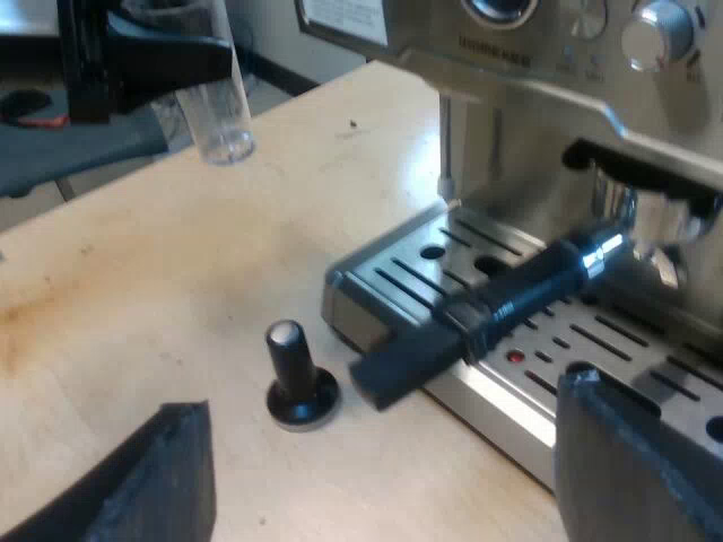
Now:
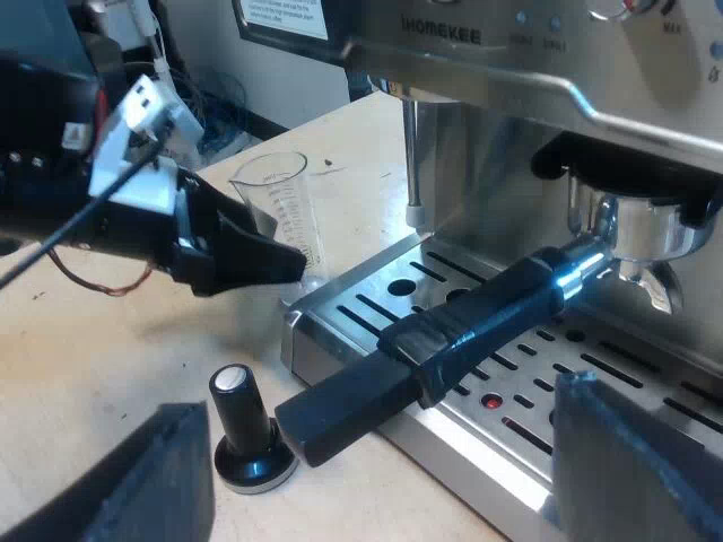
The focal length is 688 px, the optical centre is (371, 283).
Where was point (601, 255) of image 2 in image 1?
[620, 238]
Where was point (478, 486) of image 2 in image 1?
[502, 428]
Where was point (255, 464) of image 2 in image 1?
[302, 407]
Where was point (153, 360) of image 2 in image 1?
[202, 313]
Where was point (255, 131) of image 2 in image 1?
[261, 73]
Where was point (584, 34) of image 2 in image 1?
[620, 72]
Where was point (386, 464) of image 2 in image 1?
[418, 409]
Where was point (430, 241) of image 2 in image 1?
[458, 209]
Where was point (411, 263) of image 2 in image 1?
[440, 229]
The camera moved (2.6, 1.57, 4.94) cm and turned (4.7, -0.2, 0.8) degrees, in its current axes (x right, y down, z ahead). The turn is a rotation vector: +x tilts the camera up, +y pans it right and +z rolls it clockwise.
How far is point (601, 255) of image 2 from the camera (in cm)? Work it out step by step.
Same point in image 1: (620, 238)
Lens distortion: small
Without the rotation = (620, 238) rotated by (-4.7, 0.2, -0.8) degrees = (622, 291)
Disparity in y = 291 - 255 = 36 px
Pixels from centre = 291 - 283 = 8 px
Depth = (focal length · move down - pixels from centre · move ahead) / disparity = (688 · 1.57 - 8 · 4.94) / 36 = (1080.16 - 39.52) / 36 = 1040.64 / 36 = 28.9 cm
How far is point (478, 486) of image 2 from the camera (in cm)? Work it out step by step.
Same point in image 1: (502, 428)
Lens distortion: small
Without the rotation = (502, 428) rotated by (-4.7, 0.2, -0.8) degrees = (510, 486)
Disparity in x = 510 - 478 = 32 px
Pixels from centre = 510 - 371 = 139 px
Depth = (focal length · move right - pixels from centre · move ahead) / disparity = (688 · 2.6 - 139 · 4.94) / 32 = (1788.8 - 686.66) / 32 = 1102.14 / 32 = 34.4 cm
